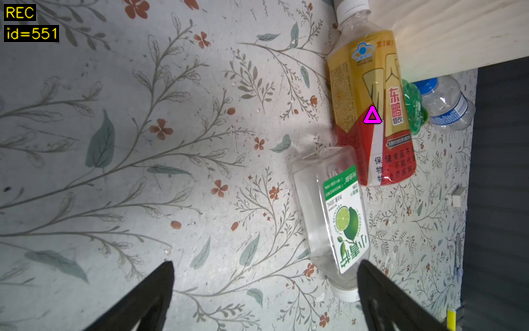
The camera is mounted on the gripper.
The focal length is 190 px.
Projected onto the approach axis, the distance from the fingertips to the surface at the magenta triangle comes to 12.1 centimeters.
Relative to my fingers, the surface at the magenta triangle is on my right.
